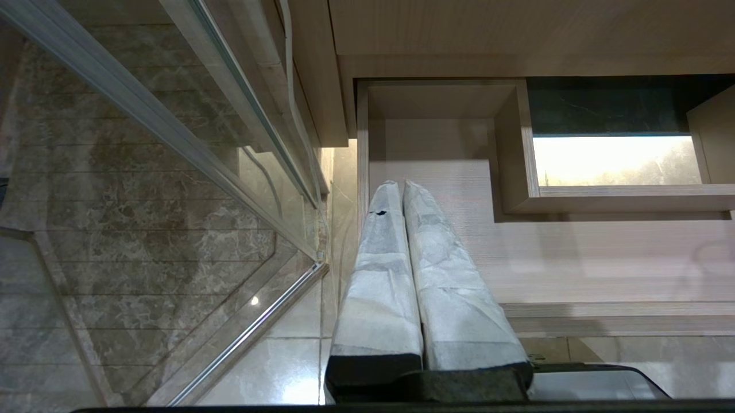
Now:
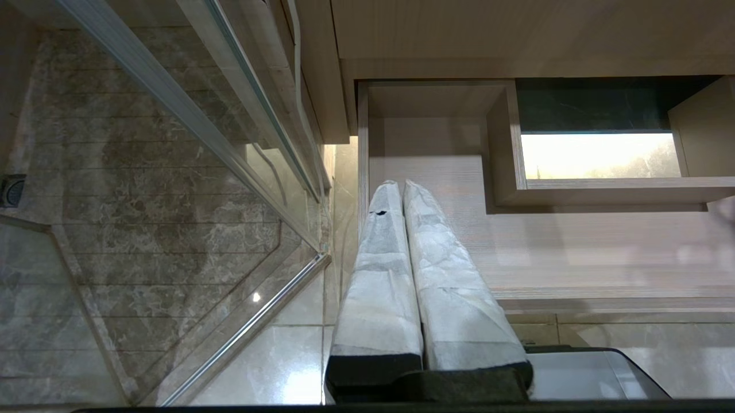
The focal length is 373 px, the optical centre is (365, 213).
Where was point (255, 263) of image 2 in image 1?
[249, 272]
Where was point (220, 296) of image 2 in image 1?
[212, 307]
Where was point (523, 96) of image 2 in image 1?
[534, 97]
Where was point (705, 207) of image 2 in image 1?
[728, 216]
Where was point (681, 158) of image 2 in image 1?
[702, 163]
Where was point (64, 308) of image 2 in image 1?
[46, 320]
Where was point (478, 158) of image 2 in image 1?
[485, 163]
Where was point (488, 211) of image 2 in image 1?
[496, 219]
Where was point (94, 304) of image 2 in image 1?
[79, 315]
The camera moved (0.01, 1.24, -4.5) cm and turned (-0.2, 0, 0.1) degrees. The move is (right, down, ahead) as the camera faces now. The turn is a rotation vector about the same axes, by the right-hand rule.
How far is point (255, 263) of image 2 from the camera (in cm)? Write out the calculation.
In image 1: (249, 272)
Lens distortion: small
Without the rotation = (249, 272) rotated by (0.2, 0, -0.1) degrees = (249, 271)
Parallax in y = 271 − 263 = 8 px, too small to triangulate
Depth by eye ≈ 92.1 cm
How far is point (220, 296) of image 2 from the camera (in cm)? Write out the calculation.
In image 1: (212, 307)
Lens distortion: small
Without the rotation = (212, 307) rotated by (0.2, 0, -0.1) degrees = (212, 306)
Parallax in y = 306 − 296 = 10 px
Pixels from centre = 306 − 213 = 93 px
Depth = (focal length × move down − pixels from centre × move ahead) / parallax = (373 × 1.24 − 93 × (-4.5)) / 10 = (462.52 − (-418.5)) / 10 = 881.02 / 10 = 88.1 cm
